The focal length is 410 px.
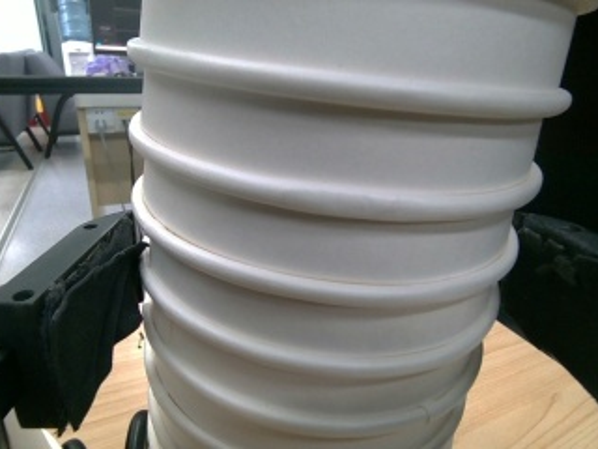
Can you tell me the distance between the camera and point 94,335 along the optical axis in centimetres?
7.4

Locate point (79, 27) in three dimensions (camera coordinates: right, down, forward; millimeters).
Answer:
(-1976, -1775, 3536)

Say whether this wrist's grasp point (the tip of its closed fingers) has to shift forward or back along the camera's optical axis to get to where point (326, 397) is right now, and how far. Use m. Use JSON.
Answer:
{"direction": "back", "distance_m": 0.052}

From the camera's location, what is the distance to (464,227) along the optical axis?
5.6cm

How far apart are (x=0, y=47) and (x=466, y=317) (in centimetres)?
465.0

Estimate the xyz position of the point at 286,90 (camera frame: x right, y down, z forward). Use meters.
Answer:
(-0.001, -0.015, 0.045)

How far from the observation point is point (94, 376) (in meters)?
0.074

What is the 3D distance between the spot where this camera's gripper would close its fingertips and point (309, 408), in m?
0.055

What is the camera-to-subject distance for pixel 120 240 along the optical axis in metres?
0.085

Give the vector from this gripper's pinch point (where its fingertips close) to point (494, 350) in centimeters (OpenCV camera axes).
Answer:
(17.1, 10.6, 25.8)

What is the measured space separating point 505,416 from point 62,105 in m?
3.445

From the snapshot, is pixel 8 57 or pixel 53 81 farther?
pixel 8 57

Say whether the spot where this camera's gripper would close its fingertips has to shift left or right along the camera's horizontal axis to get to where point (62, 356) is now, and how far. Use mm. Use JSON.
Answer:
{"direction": "left", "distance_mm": 43}

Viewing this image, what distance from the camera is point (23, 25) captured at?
3494mm

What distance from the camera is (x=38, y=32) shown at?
11.631ft

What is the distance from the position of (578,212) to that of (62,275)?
114.0 cm

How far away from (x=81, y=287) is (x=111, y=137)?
1.436m

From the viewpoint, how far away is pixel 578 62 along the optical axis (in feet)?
3.032

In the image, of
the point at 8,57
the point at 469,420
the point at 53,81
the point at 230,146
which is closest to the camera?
the point at 230,146

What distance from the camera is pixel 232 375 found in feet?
0.208

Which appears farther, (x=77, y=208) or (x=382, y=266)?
(x=77, y=208)

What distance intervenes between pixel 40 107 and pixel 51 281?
3.934 metres

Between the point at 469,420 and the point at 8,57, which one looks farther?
the point at 8,57

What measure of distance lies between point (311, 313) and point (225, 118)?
0.028 m

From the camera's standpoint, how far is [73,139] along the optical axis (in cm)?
356.7

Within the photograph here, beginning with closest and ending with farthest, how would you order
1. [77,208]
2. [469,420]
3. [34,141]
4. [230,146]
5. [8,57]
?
[230,146] < [469,420] < [77,208] < [8,57] < [34,141]

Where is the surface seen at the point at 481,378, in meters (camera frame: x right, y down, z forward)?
(0.150, 0.127, 0.340)
